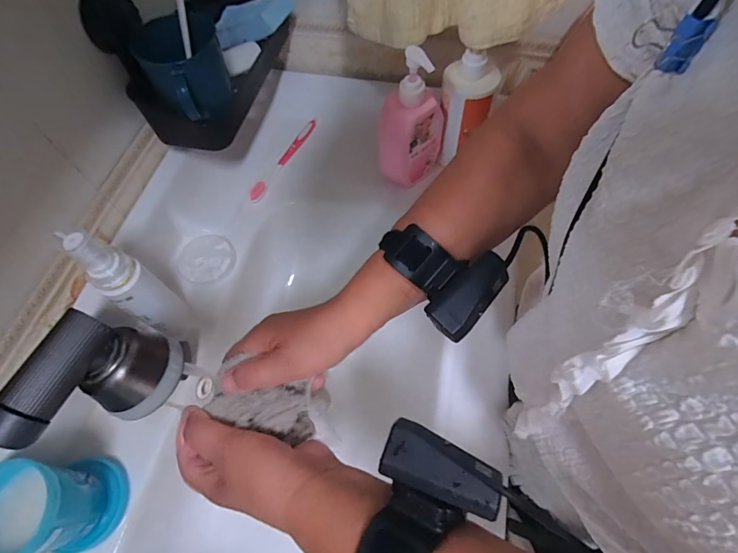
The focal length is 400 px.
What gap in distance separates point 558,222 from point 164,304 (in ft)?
1.33

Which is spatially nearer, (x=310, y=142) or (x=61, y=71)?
(x=61, y=71)

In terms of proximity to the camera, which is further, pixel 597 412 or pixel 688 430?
pixel 597 412

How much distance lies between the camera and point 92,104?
0.42m

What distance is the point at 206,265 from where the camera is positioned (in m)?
0.52

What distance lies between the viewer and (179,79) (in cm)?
40.0

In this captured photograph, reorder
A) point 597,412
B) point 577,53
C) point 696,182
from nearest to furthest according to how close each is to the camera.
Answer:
point 696,182, point 597,412, point 577,53

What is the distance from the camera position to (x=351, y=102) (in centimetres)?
62.7

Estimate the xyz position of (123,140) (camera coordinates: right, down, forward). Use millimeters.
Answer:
(-286, -159, 461)

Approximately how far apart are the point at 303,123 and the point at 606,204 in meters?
0.55

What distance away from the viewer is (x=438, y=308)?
0.977 feet

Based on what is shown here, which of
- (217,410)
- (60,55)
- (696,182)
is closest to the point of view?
(696,182)

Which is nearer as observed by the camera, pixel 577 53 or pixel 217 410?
pixel 577 53

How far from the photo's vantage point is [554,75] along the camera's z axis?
260 mm

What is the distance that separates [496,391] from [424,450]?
0.642 ft

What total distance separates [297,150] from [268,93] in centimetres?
12.3

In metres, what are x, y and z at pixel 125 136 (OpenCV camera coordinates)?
(-0.284, -0.163, 0.462)

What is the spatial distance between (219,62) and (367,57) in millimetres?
255

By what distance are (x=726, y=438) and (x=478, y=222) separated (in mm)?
201

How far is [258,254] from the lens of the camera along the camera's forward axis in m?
0.57

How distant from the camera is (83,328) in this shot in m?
0.21

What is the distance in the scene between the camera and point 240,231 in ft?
1.84

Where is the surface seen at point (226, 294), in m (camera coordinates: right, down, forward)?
(-0.189, 0.024, 0.525)
